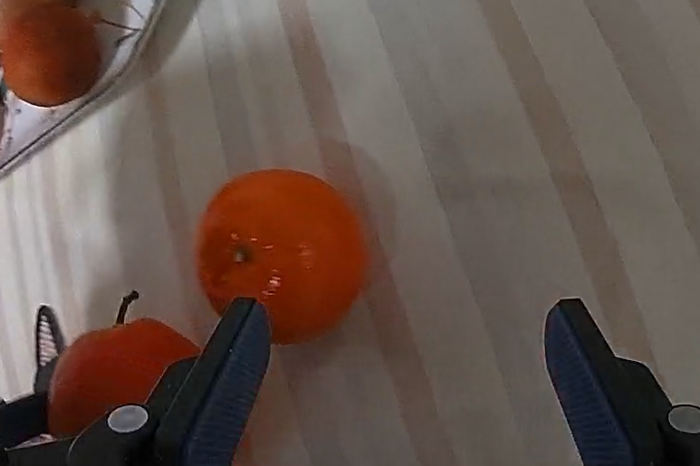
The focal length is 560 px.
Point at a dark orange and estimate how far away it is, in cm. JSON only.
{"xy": [281, 238], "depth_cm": 18.0}
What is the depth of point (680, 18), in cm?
19.5
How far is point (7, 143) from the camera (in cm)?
29.1
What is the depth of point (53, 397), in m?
0.17
